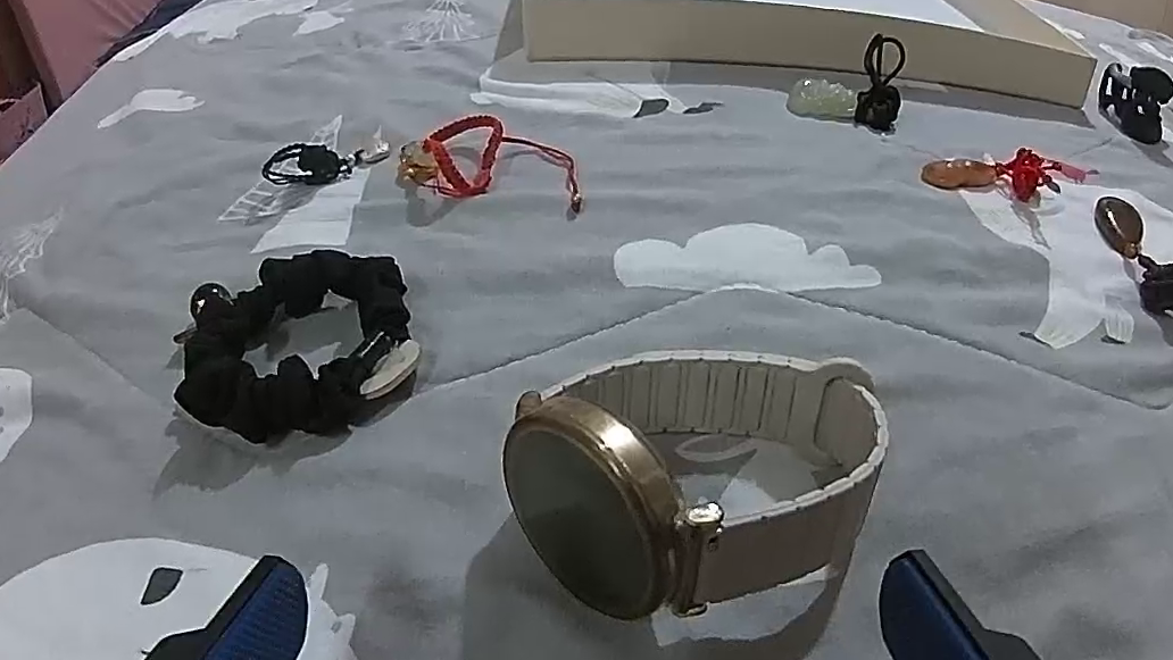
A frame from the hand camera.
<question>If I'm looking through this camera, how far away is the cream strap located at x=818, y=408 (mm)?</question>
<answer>151 mm.</answer>
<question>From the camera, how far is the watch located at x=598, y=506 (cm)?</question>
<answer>11.5 cm.</answer>
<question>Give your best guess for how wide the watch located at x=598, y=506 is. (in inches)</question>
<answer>3.0 in.</answer>
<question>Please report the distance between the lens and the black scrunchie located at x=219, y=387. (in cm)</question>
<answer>15.2 cm.</answer>
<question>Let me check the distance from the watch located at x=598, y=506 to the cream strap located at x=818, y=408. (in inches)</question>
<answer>2.5 in.</answer>
